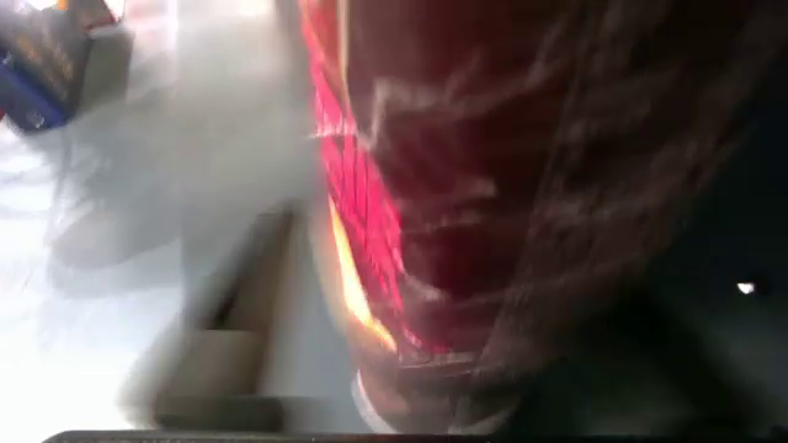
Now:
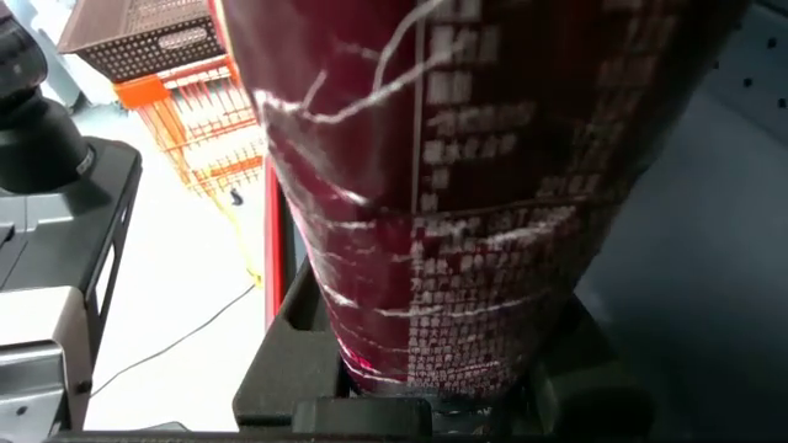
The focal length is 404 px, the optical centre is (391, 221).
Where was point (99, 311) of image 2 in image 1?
out of view
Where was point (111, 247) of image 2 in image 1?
out of view
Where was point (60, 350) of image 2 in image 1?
out of view
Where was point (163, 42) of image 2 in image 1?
out of view
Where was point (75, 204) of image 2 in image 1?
out of view
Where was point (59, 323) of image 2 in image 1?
out of view
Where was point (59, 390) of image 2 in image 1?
out of view
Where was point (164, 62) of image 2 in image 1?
out of view
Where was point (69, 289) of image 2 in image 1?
out of view
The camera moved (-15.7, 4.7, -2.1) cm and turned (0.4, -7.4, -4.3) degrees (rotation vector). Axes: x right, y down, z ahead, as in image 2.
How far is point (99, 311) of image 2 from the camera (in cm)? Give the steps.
Same point in image 1: out of view, so can't triangulate
Depth by eye ≈ 33.2 cm
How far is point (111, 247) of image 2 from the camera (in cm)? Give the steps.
Same point in image 1: out of view, so can't triangulate
Depth by eye ≈ 35.6 cm
